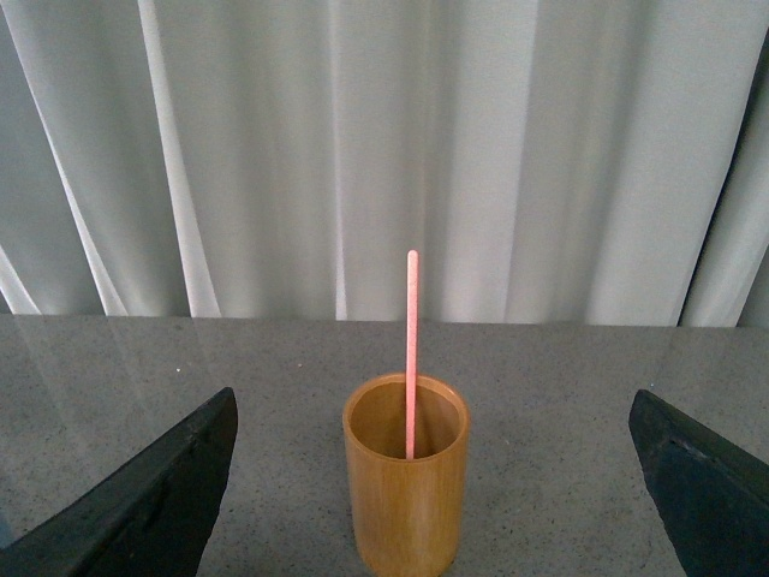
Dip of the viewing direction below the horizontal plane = 29 degrees
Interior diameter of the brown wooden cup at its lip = 75 mm
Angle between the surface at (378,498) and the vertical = 1 degree
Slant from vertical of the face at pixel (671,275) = 2 degrees
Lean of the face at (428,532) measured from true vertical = 1 degree
